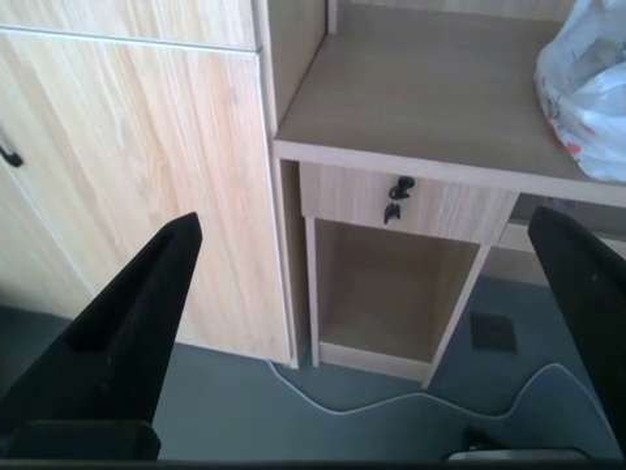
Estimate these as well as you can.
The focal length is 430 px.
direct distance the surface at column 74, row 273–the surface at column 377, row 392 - 724 millimeters
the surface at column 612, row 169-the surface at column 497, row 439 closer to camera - The surface at column 612, row 169
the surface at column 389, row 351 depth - 966 millimeters
